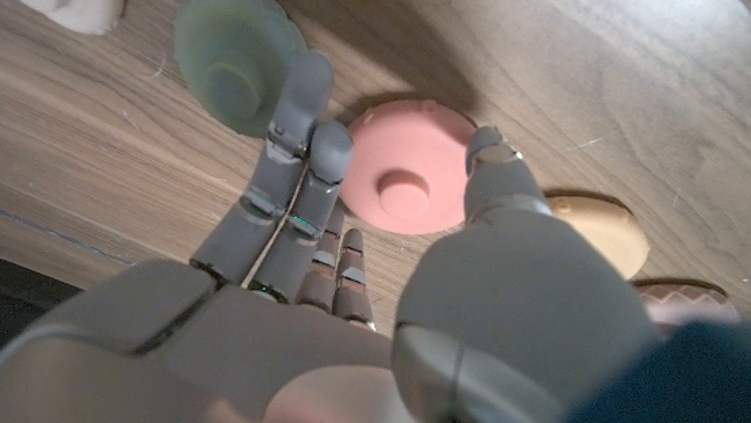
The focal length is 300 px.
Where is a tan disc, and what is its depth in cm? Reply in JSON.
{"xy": [599, 220], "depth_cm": 15.7}
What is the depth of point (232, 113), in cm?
14.4
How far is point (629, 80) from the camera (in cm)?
12.1
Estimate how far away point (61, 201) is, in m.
0.314
